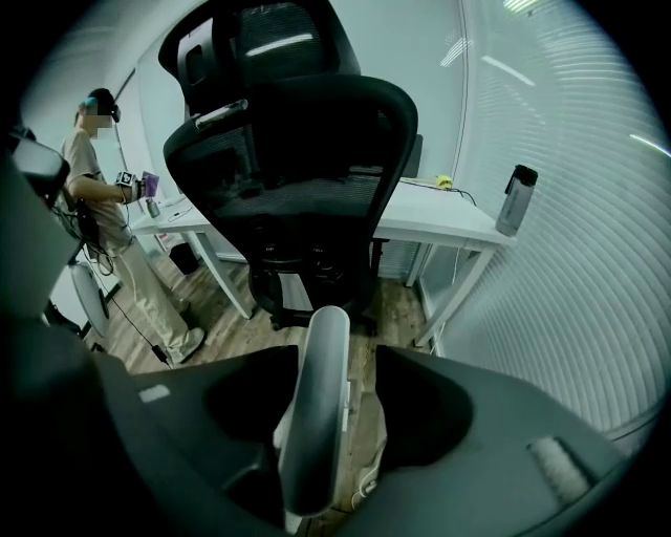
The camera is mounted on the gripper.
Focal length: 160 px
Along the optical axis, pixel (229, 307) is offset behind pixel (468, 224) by 29 inches.
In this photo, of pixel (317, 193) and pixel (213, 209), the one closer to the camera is pixel (317, 193).
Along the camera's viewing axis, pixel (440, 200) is 20 inches out.
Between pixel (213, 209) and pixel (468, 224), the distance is 27 inches.
